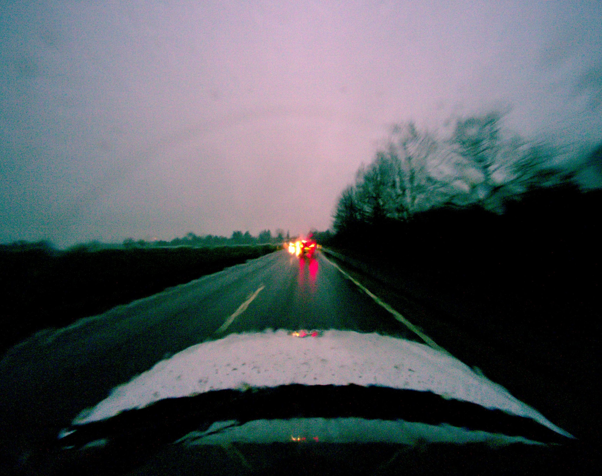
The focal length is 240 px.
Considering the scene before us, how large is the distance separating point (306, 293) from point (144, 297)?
5.12 meters

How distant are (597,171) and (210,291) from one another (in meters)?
14.0

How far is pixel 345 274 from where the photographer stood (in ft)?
36.1

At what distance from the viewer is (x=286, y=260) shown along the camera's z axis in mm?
19196

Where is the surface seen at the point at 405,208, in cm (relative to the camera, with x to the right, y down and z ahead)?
(905, -254, 2051)

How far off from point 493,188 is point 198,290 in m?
13.8

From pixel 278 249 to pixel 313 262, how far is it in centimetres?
2776

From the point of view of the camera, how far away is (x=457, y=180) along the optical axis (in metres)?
17.9

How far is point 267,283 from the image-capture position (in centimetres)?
858

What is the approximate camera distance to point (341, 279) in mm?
9225

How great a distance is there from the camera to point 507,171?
13254mm

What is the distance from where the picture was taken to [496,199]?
1117cm

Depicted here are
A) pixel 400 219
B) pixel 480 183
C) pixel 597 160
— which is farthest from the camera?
pixel 400 219

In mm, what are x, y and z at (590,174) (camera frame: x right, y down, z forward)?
(10245, -2195, 8326)

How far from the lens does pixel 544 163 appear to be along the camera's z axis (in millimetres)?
11625

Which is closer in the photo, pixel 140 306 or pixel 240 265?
pixel 140 306

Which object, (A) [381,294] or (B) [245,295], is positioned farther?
(A) [381,294]

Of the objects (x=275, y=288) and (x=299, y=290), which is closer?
(x=299, y=290)

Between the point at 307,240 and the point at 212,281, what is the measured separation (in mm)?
14220

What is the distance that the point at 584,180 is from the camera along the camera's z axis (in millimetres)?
8307

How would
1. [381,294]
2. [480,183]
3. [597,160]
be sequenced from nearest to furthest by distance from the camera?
[381,294]
[597,160]
[480,183]

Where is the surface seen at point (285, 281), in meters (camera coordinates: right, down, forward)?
(-0.59, 1.64, 8.94)

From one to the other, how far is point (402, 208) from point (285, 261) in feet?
34.9
